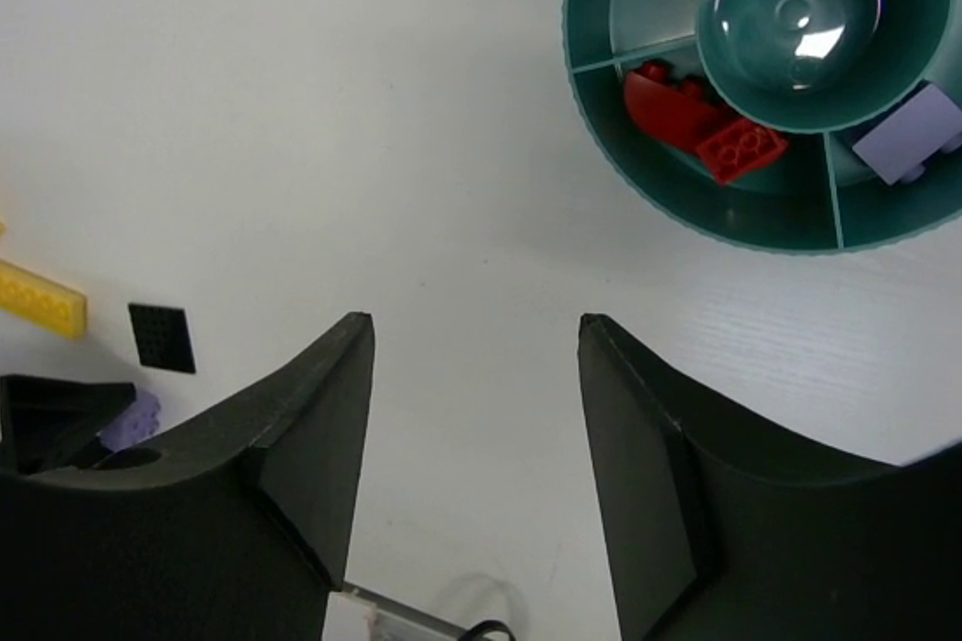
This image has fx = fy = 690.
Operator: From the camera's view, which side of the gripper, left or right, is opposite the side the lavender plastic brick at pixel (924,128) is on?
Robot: Left
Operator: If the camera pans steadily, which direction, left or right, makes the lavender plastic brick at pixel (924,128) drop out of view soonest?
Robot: Left
